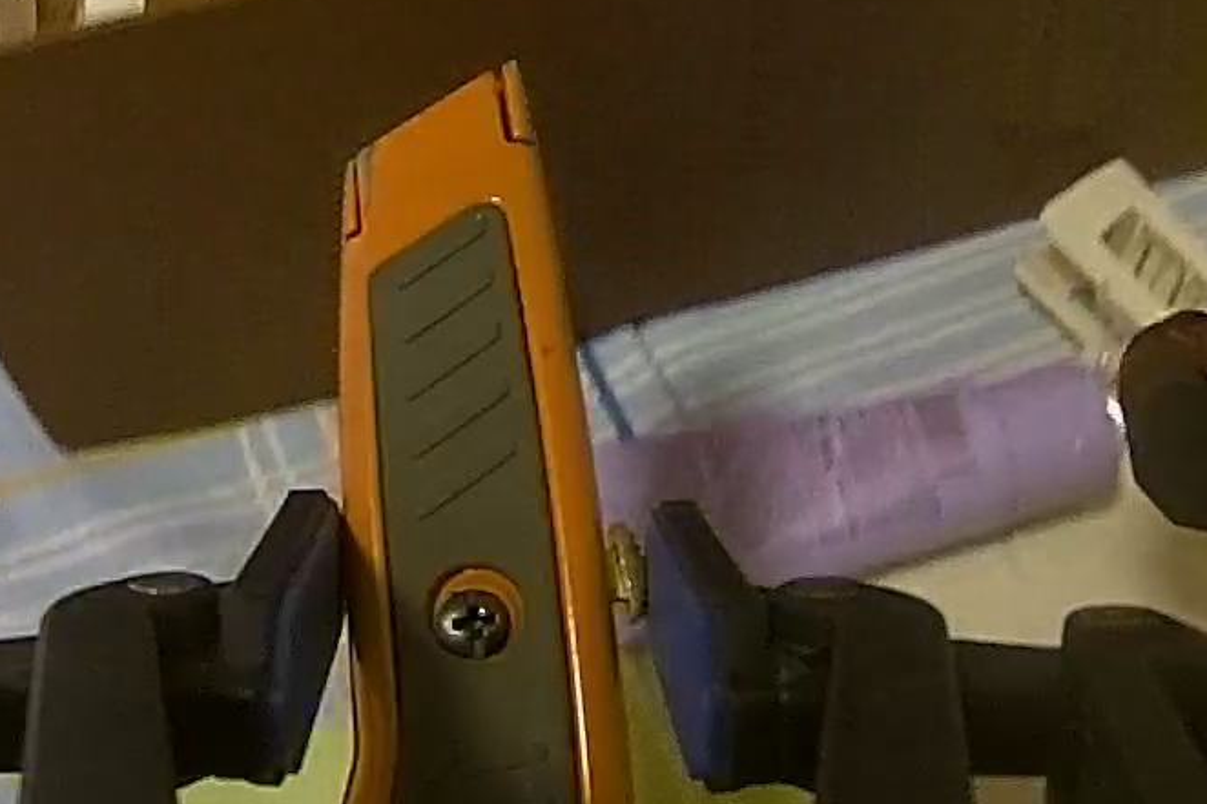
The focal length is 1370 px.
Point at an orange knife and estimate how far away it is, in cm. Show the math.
Pixel: (474, 427)
Endpoints: (340, 485), (595, 485)
Apparent size = 595 - 340 = 255 px
True size: about 2.9 cm
Depth = focal length * true size / apparent size = 1370 * 2.9 / 255 = 15.6 cm
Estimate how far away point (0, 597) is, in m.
0.26
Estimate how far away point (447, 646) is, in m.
0.14
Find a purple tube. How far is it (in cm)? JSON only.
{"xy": [903, 473], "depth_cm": 25.0}
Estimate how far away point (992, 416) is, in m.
0.25
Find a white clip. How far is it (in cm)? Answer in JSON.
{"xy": [1113, 254], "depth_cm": 27.7}
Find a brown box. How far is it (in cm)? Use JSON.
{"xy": [721, 135], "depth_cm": 25.6}
